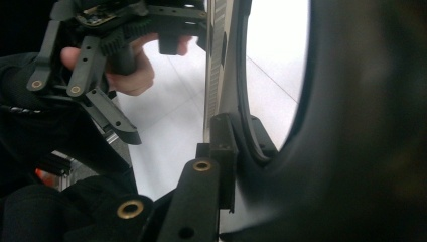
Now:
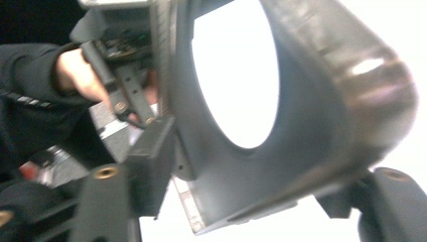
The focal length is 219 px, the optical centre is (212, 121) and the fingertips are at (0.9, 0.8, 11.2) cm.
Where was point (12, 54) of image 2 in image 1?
[1, 66]
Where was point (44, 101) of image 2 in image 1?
[34, 109]
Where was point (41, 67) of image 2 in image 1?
[26, 76]
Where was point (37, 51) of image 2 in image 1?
[23, 61]
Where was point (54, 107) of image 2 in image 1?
[45, 111]
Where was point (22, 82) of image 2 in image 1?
[10, 93]
